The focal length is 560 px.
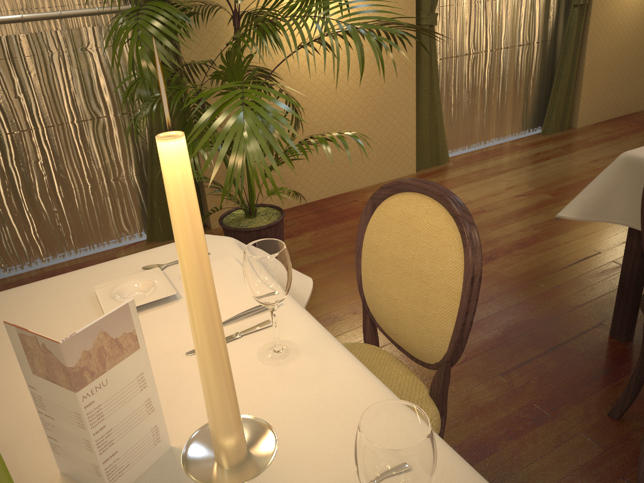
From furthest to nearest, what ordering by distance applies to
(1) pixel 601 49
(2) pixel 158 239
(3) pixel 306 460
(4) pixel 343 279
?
1. (1) pixel 601 49
2. (2) pixel 158 239
3. (4) pixel 343 279
4. (3) pixel 306 460

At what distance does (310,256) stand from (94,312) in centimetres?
190

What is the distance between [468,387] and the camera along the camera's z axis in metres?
2.06

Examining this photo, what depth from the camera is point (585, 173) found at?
3.99 metres

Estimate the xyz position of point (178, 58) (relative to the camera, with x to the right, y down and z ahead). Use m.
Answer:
(-0.82, -1.04, 3.19)

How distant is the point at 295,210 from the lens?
3758 millimetres

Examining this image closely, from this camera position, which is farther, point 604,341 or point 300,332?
point 604,341

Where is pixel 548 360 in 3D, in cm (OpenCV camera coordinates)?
(88, 46, 216)

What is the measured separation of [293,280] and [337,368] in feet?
2.15

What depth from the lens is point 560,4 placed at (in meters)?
4.68

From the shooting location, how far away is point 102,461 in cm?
77

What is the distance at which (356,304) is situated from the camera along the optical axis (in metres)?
2.63

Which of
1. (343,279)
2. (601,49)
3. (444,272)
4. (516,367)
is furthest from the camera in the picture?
(601,49)

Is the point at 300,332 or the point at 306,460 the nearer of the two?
the point at 306,460

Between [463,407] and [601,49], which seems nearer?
[463,407]

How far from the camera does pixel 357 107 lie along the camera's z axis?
12.5 ft

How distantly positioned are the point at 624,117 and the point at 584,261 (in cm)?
311

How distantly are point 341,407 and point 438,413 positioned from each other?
49cm

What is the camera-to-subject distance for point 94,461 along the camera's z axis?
2.52 ft

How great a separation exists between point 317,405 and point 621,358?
168cm

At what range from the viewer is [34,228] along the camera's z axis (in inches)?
126

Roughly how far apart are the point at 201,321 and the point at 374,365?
1145mm

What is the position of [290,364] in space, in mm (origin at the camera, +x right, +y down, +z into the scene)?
(-58, 230, 1044)
